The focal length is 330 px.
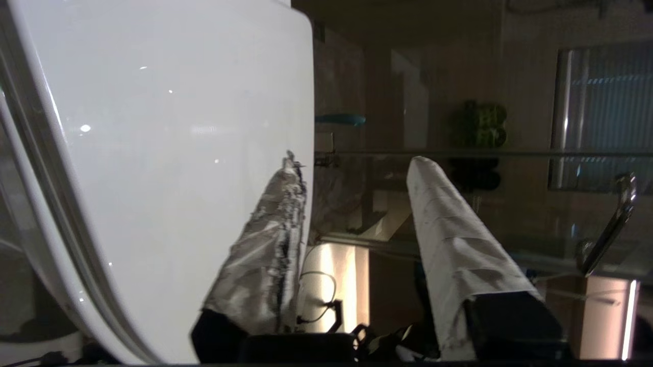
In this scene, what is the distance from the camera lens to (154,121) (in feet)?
1.062

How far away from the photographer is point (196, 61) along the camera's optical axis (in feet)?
1.202

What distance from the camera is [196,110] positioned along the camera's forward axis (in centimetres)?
37.1

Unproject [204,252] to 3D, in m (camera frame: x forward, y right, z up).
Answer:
(0.382, -0.142, -0.074)

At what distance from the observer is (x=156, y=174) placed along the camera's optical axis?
1.067 ft

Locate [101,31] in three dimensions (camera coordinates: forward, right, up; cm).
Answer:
(27.9, -19.3, 13.3)

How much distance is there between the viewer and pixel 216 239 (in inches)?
15.65

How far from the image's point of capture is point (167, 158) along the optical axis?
0.338 meters

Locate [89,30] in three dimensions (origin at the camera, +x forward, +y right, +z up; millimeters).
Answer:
(271, -197, 129)

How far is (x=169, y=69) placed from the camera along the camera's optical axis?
338 millimetres

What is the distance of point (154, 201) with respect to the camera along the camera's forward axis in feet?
1.056

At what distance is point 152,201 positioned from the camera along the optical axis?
321mm
